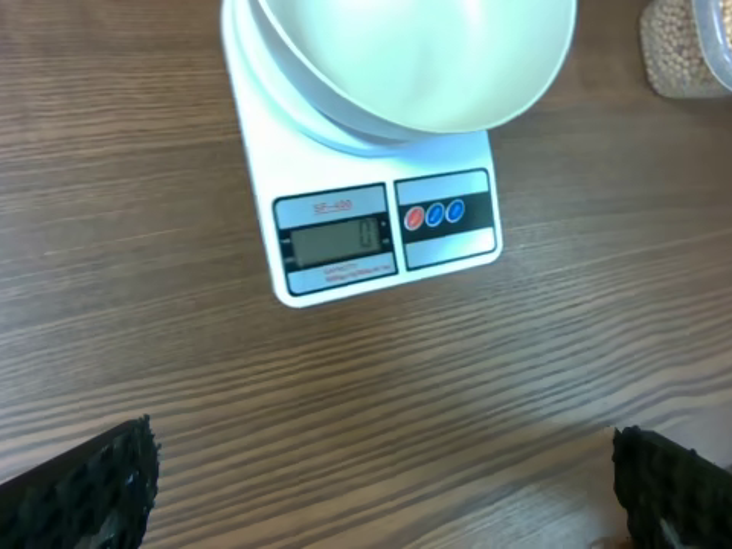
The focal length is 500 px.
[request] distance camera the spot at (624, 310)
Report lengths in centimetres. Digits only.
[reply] 37.9
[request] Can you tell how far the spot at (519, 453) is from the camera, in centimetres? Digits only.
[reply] 34.3
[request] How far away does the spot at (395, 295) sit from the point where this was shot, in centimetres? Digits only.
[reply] 31.7
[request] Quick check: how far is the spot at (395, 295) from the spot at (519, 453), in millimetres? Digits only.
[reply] 147
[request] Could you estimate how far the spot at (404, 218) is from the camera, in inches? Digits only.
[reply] 11.8
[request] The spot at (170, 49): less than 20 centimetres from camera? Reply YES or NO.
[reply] NO
